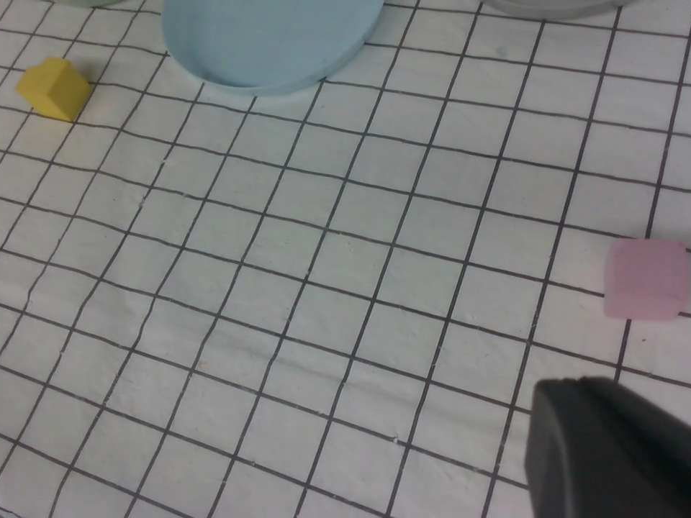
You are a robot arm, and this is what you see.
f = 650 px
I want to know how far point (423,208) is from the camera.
43.6 centimetres
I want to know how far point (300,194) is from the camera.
46.0 centimetres
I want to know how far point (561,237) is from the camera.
40.9 centimetres
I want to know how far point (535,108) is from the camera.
45.5 centimetres
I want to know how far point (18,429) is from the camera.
42.3 centimetres
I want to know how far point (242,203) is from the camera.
46.6 centimetres
